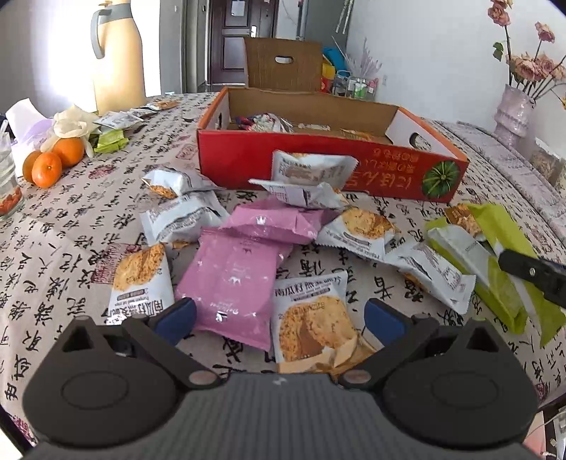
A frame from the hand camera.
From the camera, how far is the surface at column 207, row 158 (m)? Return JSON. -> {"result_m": 0.253}
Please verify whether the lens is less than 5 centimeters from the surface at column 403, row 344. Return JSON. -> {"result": false}
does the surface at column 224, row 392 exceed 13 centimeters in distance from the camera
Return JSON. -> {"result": false}
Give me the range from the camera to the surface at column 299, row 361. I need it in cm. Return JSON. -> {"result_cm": 14.6}
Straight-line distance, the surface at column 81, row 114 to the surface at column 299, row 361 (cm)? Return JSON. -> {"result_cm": 50.4}
